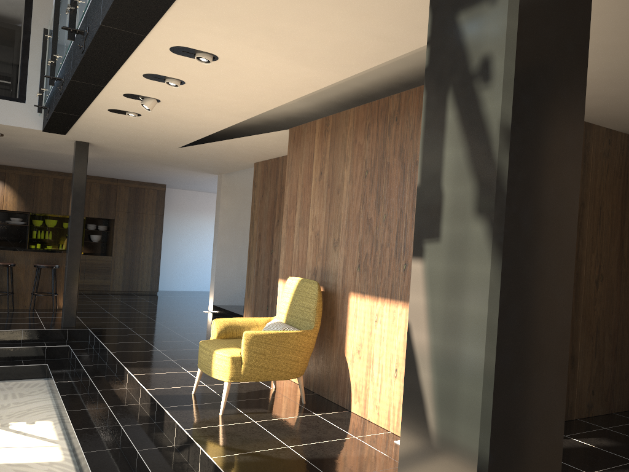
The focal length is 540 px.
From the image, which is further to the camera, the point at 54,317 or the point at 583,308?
the point at 54,317

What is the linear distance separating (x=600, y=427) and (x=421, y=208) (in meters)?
4.83

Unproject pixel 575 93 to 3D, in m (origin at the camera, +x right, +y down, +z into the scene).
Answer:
(0.39, -0.22, 0.81)

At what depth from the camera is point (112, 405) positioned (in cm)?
500

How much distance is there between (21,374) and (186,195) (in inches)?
322

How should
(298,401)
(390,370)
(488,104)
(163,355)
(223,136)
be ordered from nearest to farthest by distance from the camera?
(488,104), (390,370), (298,401), (163,355), (223,136)

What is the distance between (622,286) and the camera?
5.26 meters

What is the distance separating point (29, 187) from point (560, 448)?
1297cm

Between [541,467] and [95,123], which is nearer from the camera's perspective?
[541,467]

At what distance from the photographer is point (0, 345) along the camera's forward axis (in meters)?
7.17

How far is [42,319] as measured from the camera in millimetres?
8354

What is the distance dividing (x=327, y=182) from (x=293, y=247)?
0.88 metres

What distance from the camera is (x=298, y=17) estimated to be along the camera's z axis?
122 inches

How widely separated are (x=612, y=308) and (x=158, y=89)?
4.68 m

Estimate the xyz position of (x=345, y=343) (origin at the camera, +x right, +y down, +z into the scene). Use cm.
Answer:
(28, 89, 485)

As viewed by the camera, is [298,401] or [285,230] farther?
[285,230]

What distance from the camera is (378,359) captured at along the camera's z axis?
4426 mm

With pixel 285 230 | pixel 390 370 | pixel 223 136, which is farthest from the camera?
pixel 223 136

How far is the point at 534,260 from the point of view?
769 millimetres

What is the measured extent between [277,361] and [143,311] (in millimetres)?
6252

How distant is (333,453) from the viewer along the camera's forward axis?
12.2 feet

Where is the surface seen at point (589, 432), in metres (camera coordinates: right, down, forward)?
(2.31, 1.59, 4.58)

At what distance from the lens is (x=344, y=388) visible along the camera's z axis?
4817mm
